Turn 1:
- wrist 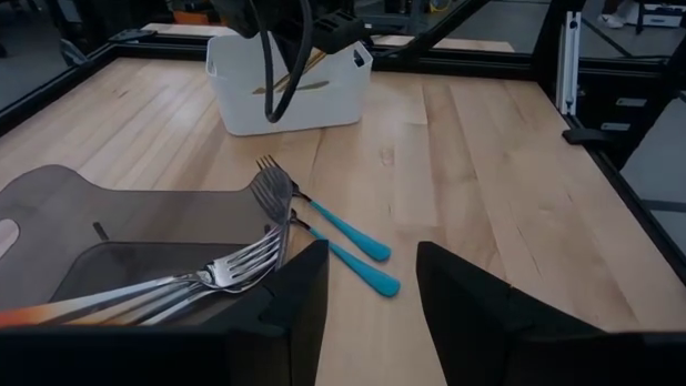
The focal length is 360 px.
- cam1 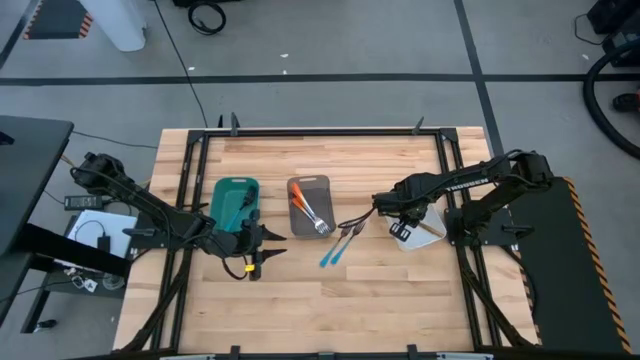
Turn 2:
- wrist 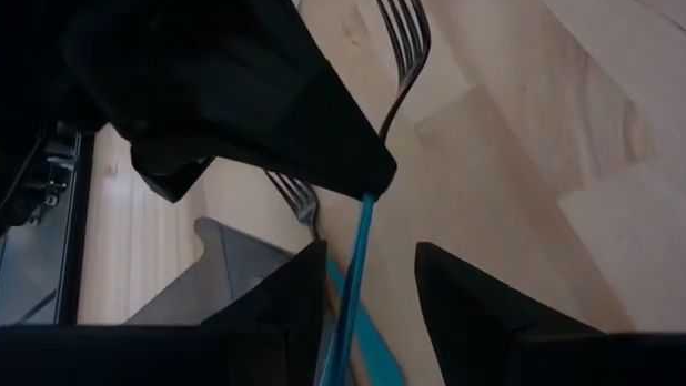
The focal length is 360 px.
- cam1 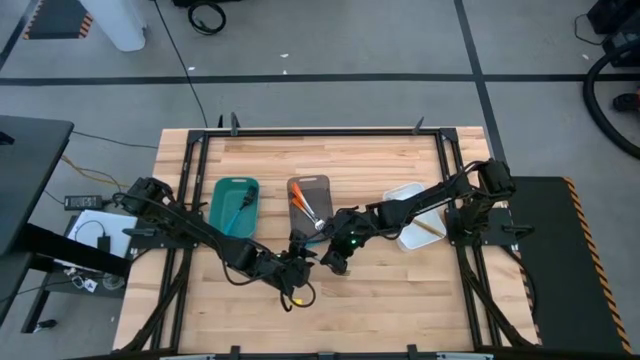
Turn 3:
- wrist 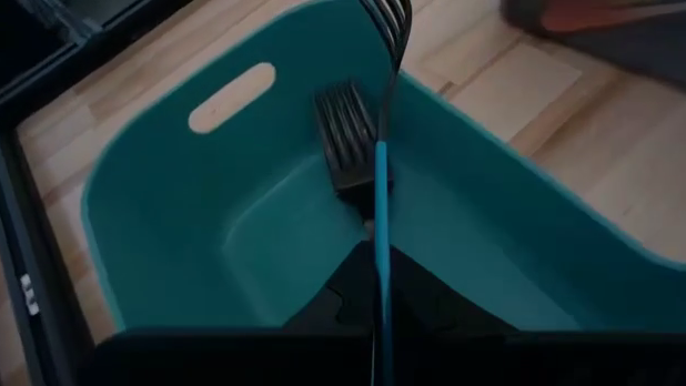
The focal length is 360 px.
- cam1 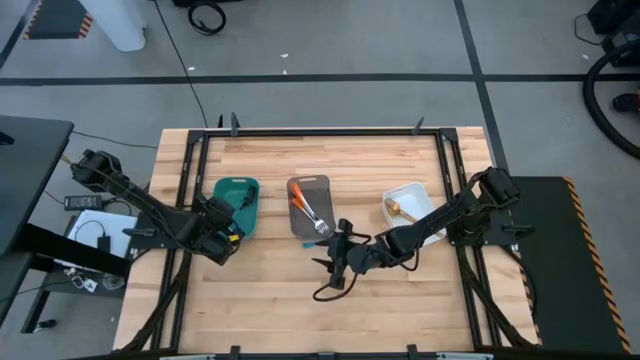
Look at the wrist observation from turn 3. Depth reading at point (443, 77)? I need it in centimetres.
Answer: 22.2 centimeters
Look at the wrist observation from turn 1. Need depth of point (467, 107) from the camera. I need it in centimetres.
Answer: 52.0 centimeters
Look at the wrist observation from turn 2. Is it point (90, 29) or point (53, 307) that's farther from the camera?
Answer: Point (53, 307)
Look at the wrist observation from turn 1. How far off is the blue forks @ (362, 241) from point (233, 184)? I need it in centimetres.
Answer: 15.4 centimeters
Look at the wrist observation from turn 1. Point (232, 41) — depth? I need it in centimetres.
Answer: 46.5 centimeters
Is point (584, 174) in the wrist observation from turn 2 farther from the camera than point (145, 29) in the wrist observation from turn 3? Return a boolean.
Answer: False
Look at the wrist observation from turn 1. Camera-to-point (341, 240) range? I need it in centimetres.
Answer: 32.3 centimeters
